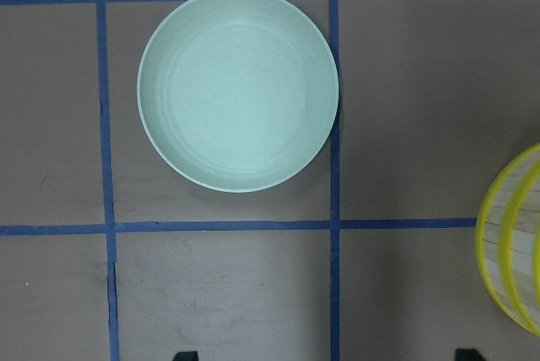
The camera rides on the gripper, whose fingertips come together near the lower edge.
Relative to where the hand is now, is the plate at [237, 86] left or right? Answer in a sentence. With respect to the fingers, the plate at [237, 86] is located on the left.
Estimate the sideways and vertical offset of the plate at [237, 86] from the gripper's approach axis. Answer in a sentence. To center the plate at [237, 86] on the tool axis, the gripper moves 0.069 meters left and 0.156 meters up.
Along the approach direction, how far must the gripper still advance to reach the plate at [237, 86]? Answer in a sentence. The along-axis distance from the fingertips to the plate at [237, 86] works out to 0.294 meters.
